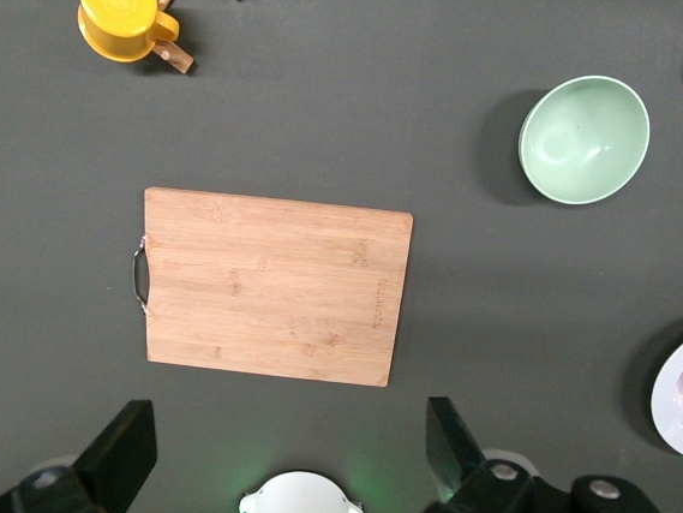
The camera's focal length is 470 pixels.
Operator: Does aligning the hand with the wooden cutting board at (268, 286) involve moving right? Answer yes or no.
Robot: No.
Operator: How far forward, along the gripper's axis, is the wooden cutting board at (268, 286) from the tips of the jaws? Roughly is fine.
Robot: About 43 centimeters.
